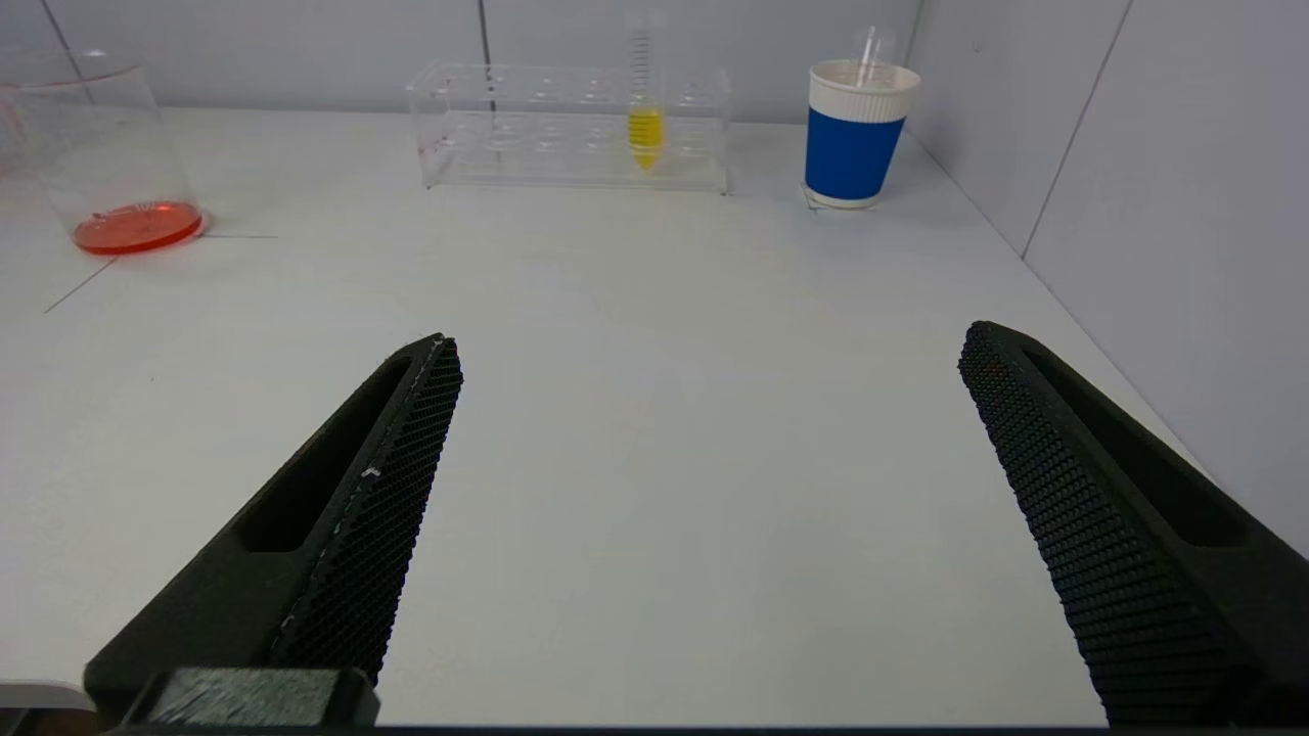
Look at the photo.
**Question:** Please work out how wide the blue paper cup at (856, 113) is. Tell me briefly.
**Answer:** Around 6.3 cm, I'd say.

